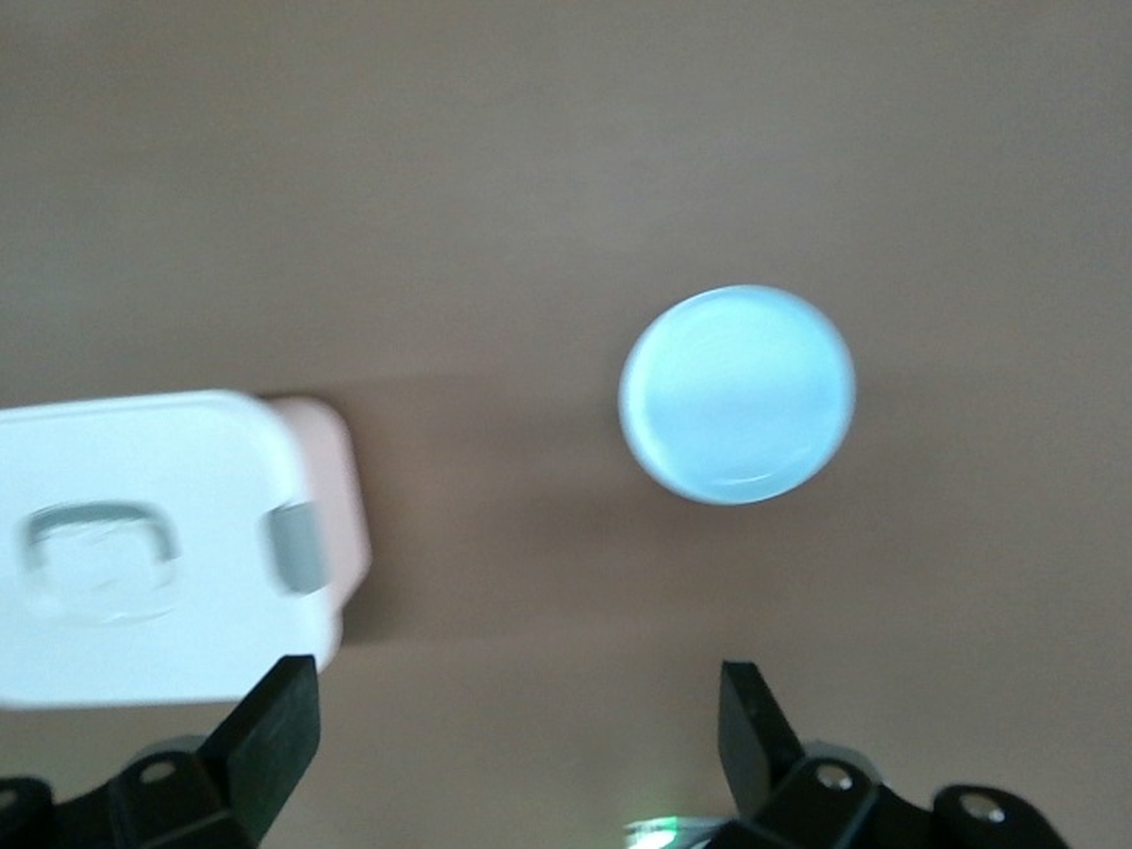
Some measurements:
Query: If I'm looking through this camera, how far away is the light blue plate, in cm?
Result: 57.8 centimeters
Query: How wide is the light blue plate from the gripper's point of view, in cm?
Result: 19.2 centimeters
